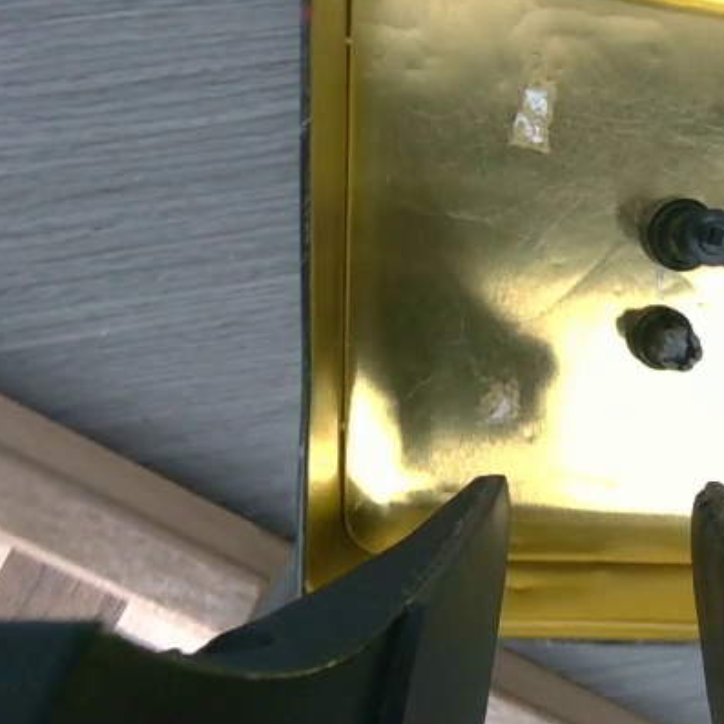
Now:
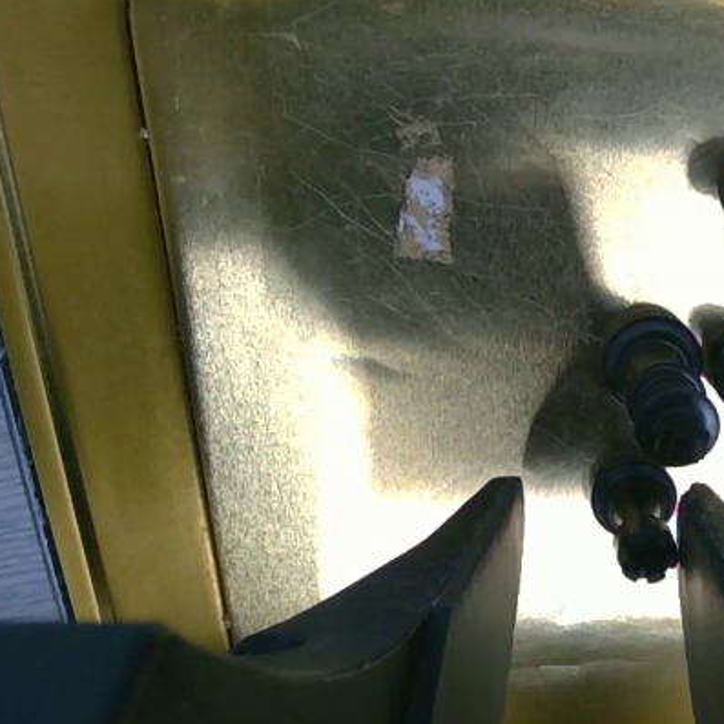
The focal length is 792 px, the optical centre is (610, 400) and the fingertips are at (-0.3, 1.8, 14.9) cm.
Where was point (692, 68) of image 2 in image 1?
[721, 36]
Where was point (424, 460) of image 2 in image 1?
[505, 294]
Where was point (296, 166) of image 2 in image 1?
[447, 75]
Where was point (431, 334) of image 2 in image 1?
[526, 204]
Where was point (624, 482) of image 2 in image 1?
[654, 322]
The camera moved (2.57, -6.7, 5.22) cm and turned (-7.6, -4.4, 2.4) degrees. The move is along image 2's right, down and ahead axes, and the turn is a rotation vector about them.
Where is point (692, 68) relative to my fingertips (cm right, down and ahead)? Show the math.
In image 1: (721, 36)
Lens distortion: small
With the camera's turn undone = (721, 36) rotated by (7.6, 4.4, -2.4) degrees = (776, -113)
Parallax in y = -113 - 68 = -181 px
Pixels from centre = -113 - 400 = -513 px
Depth = (focal length * move down - pixels from centre * move ahead) / parallax = (792 * (-6.7) - (-513) * 5.22) / (-181) = (-5306.4 - (-2677.86)) / (-181) = -2628.54 / (-181) = 14.5 cm
Right of the camera = (x - centre x) * depth / focal length = (692 - 610) * 14.5 / 792 = 1.5 cm
Down from the camera = (y - centre y) * depth / focal length = (68 - 400) * 14.5 / 792 = -6.1 cm
From the fingertips = (right, down, depth) - fingertips = (1.5, -6.1, 14.5) - (-0.3, 1.8, 14.9) = (1.8, -7.9, -0.4) cm
Would the fingertips close on that exact spot? no
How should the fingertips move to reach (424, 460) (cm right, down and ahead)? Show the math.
In image 1: (505, 294)
Lens distortion: small
With the camera's turn undone = (505, 294) rotated by (7.6, 4.4, -2.4) degrees = (558, 189)
Parallax in y = 189 - 460 = -271 px
Pixels from centre = 189 - 400 = -211 px
Depth = (focal length * move down - pixels from centre * move ahead) / parallax = (792 * (-6.7) - (-211) * 5.22) / (-271) = (-5306.4 - (-1101.42)) / (-271) = -4204.98 / (-271) = 15.5 cm
Right of the camera = (x - centre x) * depth / focal length = (424 - 610) * 15.5 / 792 = -3.6 cm
Down from the camera = (y - centre y) * depth / focal length = (460 - 400) * 15.5 / 792 = 1.2 cm
From the fingertips = (right, down, depth) - fingertips = (-3.6, 1.2, 15.5) - (-0.3, 1.8, 14.9) = (-3.3, -0.6, 0.6) cm
Would the fingertips close on that exact spot? maybe
